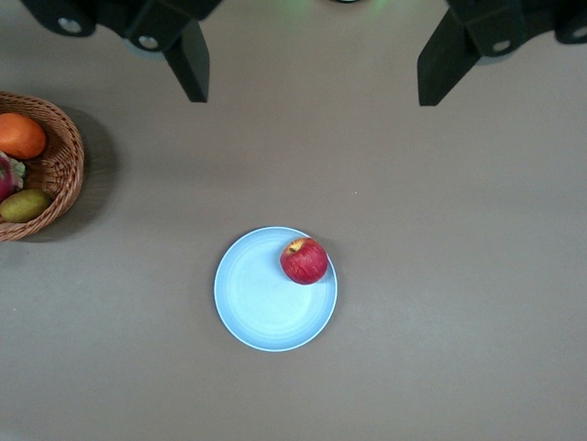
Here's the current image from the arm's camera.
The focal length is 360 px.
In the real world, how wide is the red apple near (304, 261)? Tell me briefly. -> Close to 7.1 centimetres.
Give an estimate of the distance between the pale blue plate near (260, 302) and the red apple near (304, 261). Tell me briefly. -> It comes to 11.4 centimetres.
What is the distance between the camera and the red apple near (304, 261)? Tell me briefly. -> I'd say 54.1 centimetres.
